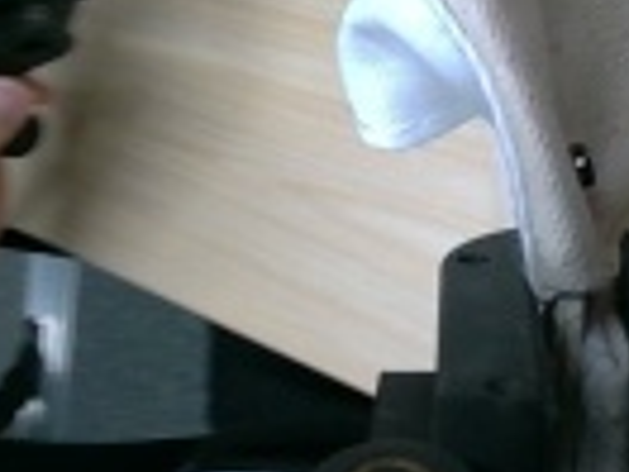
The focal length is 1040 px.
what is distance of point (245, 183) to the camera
0.436 metres.
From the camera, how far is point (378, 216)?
0.390 metres.
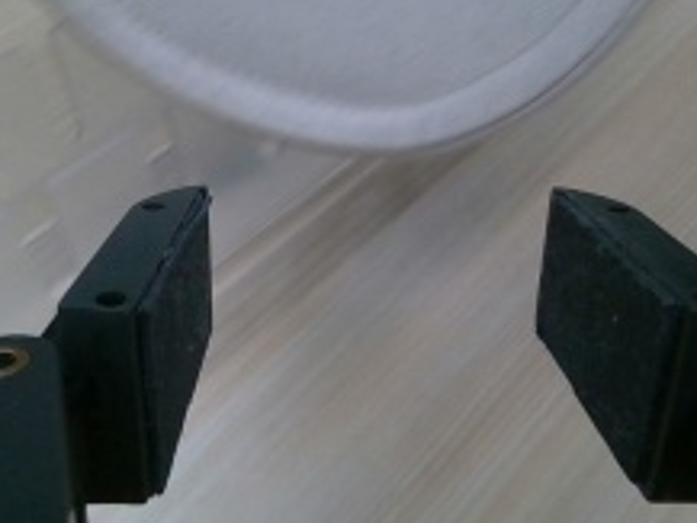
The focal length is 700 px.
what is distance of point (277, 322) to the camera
0.225 metres.
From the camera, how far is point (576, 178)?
0.256 metres.
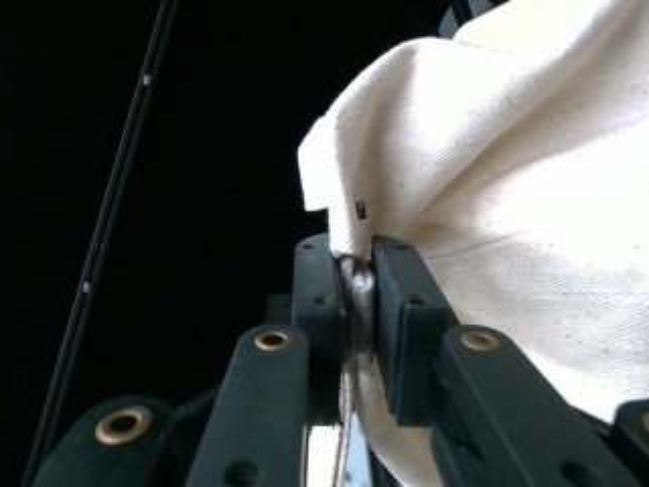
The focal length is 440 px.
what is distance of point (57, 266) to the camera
1.038 metres.
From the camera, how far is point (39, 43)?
0.968 metres.
